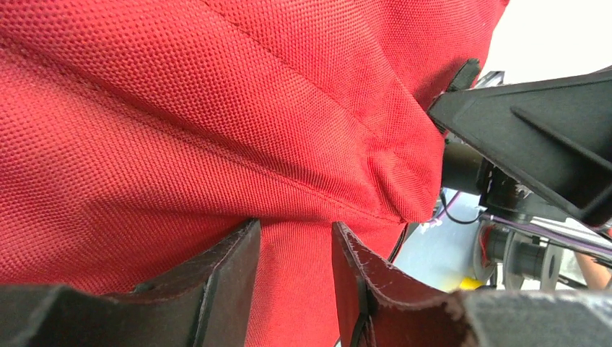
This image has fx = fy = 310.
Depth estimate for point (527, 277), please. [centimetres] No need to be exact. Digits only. 72
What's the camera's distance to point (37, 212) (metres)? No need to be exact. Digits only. 0.08
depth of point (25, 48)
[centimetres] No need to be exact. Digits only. 6
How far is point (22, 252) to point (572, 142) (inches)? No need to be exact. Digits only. 8
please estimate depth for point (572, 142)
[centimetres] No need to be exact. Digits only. 14
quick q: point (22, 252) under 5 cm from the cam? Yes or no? No.
